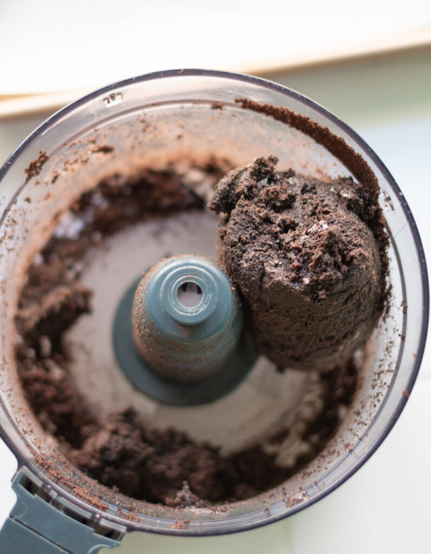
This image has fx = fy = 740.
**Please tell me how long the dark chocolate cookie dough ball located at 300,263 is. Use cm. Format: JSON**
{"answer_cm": 9.7}

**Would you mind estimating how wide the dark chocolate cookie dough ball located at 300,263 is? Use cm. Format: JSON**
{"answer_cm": 6.8}

